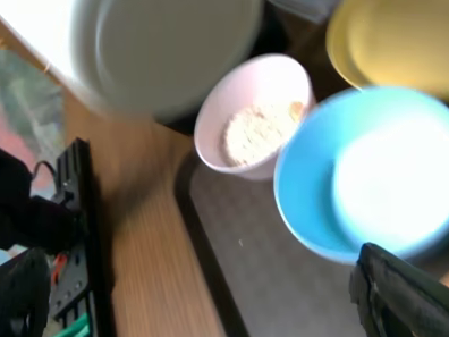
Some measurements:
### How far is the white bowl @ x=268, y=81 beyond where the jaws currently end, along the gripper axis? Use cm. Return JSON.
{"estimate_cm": 27.8}

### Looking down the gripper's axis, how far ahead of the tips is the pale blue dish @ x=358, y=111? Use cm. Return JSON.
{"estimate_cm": 18.0}

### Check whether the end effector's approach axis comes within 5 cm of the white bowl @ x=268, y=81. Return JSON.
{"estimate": false}

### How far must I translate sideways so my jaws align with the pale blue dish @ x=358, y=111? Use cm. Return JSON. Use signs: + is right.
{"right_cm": 11.7}

